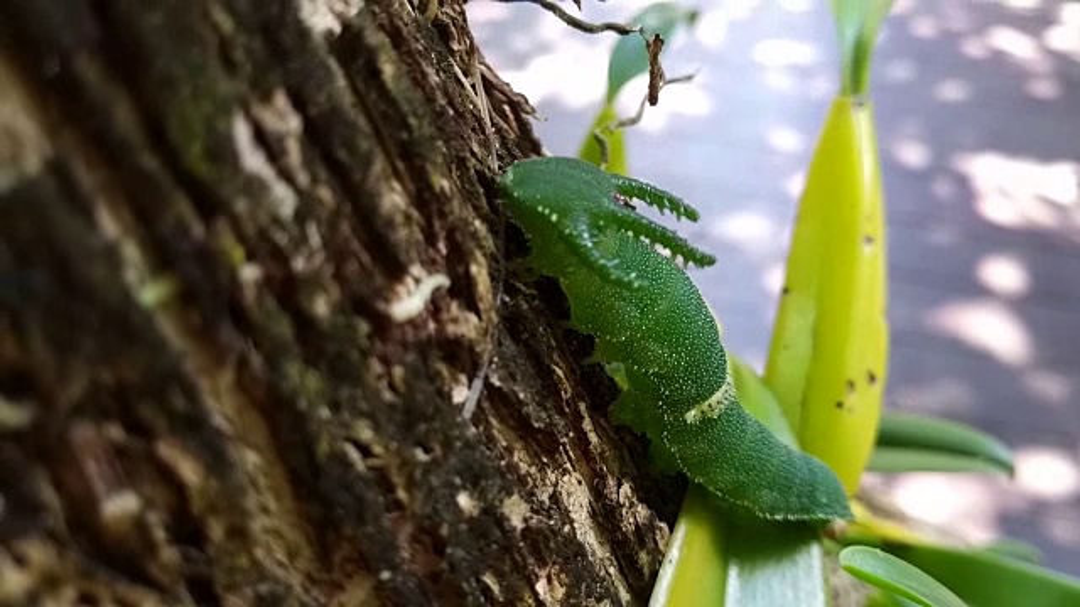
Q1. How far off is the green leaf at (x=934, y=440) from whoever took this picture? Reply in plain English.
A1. The camera sees the green leaf at (x=934, y=440) at a depth of 0.214 metres.

